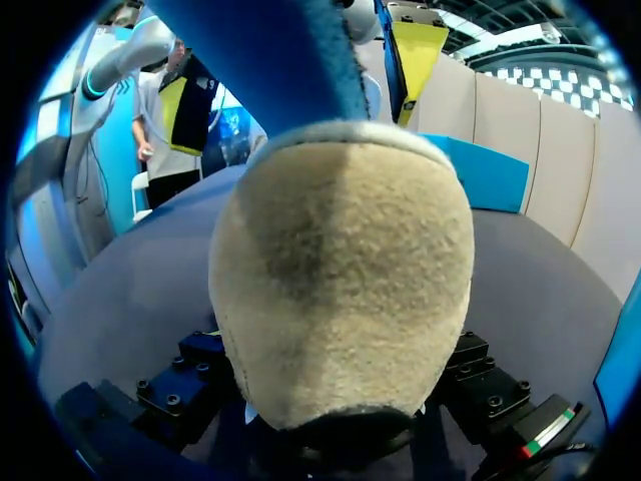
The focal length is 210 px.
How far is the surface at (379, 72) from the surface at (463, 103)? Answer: ~90.3 cm
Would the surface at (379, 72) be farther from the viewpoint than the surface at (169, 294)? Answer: yep
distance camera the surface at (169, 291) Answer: About 15.6 cm.
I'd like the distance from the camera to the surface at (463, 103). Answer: Maybe 144.1 cm.
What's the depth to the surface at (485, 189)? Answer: It's about 36.7 cm away.
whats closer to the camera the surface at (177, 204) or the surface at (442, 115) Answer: The surface at (177, 204), it seems.
